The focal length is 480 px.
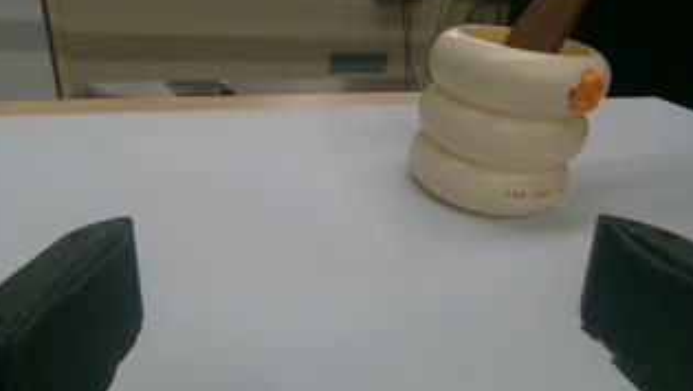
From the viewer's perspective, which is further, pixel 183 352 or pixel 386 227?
pixel 386 227

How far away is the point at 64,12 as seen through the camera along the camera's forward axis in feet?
3.846

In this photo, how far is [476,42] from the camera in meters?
0.273

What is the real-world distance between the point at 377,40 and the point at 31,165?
1.435 meters

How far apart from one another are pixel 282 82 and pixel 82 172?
51.28 inches

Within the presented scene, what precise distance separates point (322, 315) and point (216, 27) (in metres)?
1.325

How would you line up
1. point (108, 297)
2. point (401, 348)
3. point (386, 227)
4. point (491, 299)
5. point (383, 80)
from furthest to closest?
point (383, 80)
point (386, 227)
point (491, 299)
point (401, 348)
point (108, 297)

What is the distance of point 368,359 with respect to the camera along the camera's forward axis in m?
0.189

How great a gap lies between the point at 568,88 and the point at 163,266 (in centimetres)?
22.3

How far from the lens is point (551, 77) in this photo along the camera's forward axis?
0.257 metres

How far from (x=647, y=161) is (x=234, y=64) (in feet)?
4.037

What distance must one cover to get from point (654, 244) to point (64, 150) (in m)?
0.326

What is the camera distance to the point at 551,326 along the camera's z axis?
223 millimetres

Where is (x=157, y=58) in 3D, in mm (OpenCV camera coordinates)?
(-542, -393, 1332)

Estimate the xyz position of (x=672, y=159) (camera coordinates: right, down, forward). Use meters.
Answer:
(0.286, -0.032, 0.443)

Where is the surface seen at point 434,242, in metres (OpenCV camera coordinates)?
(0.048, 0.027, 0.270)

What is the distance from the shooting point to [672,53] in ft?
3.234

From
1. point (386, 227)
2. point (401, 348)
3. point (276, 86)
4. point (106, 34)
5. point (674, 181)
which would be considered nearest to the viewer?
point (401, 348)

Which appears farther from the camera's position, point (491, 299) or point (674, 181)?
point (674, 181)

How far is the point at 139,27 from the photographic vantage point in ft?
4.171

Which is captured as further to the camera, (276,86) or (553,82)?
(276,86)

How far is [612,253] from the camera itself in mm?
85

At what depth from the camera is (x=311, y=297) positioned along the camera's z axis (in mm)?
215
